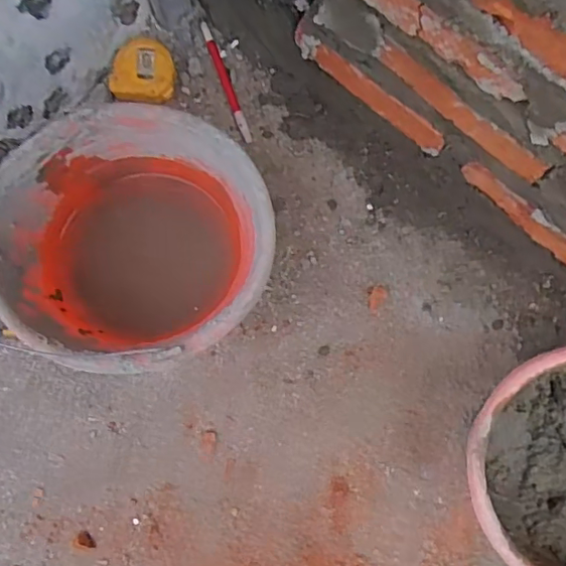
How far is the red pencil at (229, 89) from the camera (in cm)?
67.5
